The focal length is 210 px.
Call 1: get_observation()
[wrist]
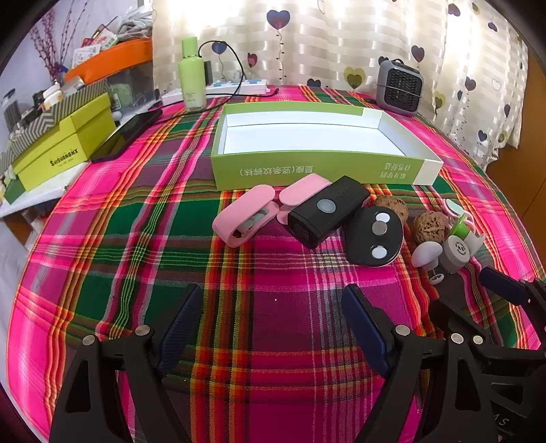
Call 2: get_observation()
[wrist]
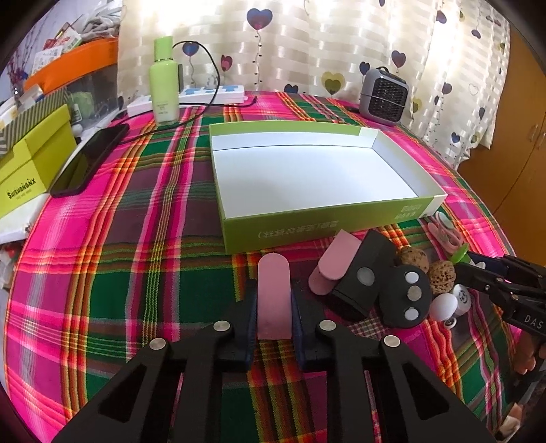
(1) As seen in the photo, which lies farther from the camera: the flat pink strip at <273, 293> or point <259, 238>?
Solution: point <259, 238>
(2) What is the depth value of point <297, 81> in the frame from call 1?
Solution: approx. 48.2 centimetres
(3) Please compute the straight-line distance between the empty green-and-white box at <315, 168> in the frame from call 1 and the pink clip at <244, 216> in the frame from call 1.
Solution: approx. 7.7 centimetres
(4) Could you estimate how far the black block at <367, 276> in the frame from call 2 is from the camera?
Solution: approx. 11.9 centimetres
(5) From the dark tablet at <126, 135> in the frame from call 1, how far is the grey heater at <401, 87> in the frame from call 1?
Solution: approx. 57.0 centimetres
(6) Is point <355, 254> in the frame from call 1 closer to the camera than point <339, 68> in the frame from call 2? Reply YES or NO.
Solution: YES
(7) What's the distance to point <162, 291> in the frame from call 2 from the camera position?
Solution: approx. 12.0 centimetres
